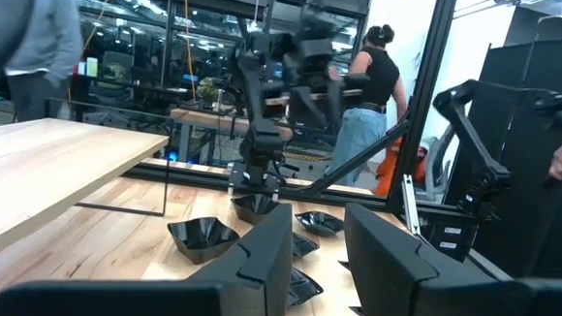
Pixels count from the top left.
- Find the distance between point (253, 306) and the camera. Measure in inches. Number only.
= 1.9
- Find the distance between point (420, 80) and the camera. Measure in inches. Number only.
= 28.8
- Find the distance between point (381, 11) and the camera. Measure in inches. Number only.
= 156.1
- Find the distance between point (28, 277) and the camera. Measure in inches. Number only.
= 15.0
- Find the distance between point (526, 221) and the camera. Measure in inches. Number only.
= 80.9
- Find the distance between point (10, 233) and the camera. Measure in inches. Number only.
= 8.3
